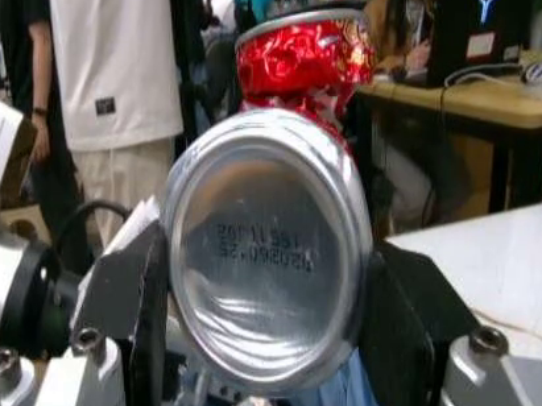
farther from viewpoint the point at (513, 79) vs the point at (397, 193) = point at (397, 193)
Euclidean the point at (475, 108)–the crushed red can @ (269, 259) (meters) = 1.289
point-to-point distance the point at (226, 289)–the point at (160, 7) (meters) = 0.984
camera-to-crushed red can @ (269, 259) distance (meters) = 0.126
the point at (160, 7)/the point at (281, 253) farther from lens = point at (160, 7)
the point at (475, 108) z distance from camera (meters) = 1.273
